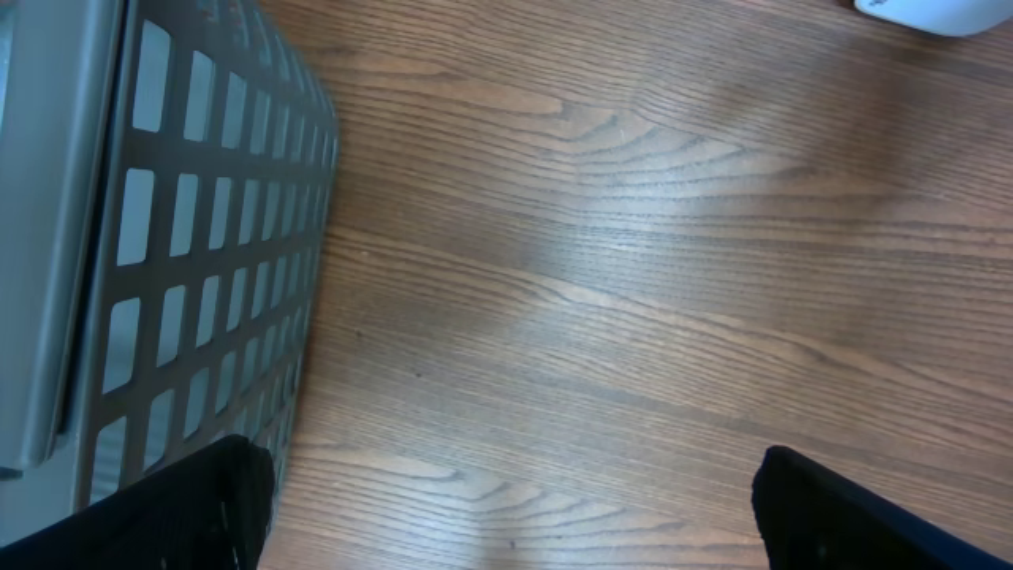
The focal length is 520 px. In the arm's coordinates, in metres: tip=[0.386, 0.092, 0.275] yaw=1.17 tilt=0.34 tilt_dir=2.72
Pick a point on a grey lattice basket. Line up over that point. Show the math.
Grey lattice basket: at (187, 325)
Where the gripper would land: (505, 287)
Gap right in the picture ≈ -0.108 m
Gap up in the picture ≈ 0.011 m (measured in the arm's xy plane; from this camera angle, the point appears below the landing spot)
Picture right, in the arm's axes = (cos(yaw), sin(yaw)) = (cos(1.17), sin(1.17)) = (0.390, 0.921)
Picture up, in the arm's axes = (-sin(yaw), cos(yaw)) = (-0.921, 0.390)
Move = gap right * picture right + gap up * picture up = -0.108 * (0.390, 0.921) + 0.011 * (-0.921, 0.390) = (-0.052, -0.095) m
Target = tip + move = (0.386, 0.092) + (-0.052, -0.095) = (0.334, -0.003) m
Length of the move = sqrt((-0.052)^2 + (-0.095)^2) = 0.108 m
Already lined up (within 0.02 m)? 0.108 >= 0.02, so no
